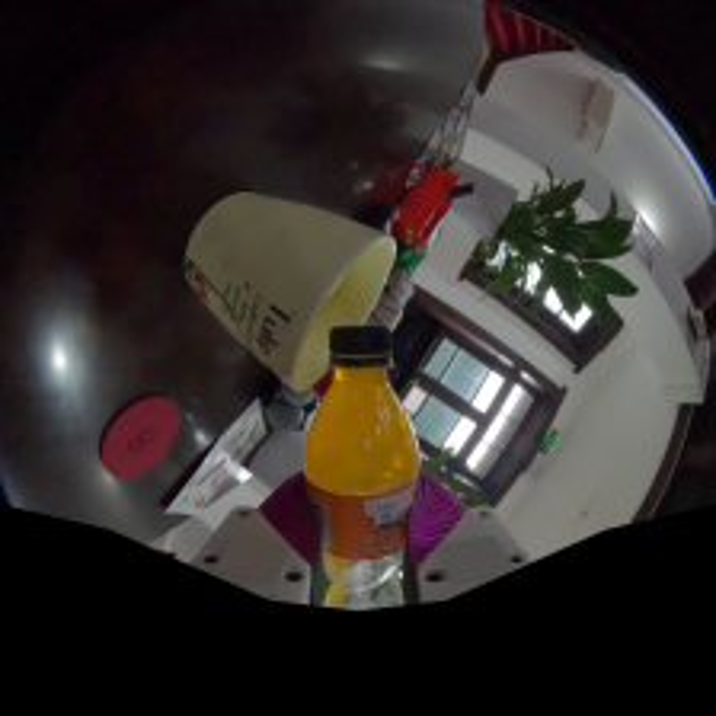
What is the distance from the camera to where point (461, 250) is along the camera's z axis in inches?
115.47

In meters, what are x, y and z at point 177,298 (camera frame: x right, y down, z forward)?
(-0.111, -0.035, 0.141)

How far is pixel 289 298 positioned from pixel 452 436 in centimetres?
385.6

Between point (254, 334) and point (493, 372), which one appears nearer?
point (254, 334)

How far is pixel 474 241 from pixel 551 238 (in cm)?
270.7

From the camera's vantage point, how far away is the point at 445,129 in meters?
0.321

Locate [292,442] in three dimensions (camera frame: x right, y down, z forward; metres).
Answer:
(-0.128, 0.164, 0.503)

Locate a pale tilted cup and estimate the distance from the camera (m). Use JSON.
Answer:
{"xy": [282, 279], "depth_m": 0.102}

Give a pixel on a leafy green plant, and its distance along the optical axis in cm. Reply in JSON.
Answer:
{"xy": [557, 244], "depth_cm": 43.2}

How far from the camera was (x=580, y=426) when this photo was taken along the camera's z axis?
2.618 meters

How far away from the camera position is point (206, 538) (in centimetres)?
86.2

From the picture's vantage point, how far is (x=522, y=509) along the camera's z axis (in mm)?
2740

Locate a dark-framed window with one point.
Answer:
[474, 391]

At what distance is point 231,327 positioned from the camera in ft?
0.411

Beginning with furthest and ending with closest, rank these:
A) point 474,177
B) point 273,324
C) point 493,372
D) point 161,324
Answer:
point 493,372 → point 474,177 → point 161,324 → point 273,324

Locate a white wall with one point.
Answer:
(628, 273)

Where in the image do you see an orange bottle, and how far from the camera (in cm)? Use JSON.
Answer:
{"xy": [362, 465], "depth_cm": 10.3}

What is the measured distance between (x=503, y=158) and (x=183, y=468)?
1502 millimetres

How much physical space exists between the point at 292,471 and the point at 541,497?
347.9cm

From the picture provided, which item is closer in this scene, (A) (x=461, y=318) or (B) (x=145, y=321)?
(B) (x=145, y=321)

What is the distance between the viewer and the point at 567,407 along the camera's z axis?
2943 mm

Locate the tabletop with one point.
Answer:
(97,321)

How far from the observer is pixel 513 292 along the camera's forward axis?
3.017m
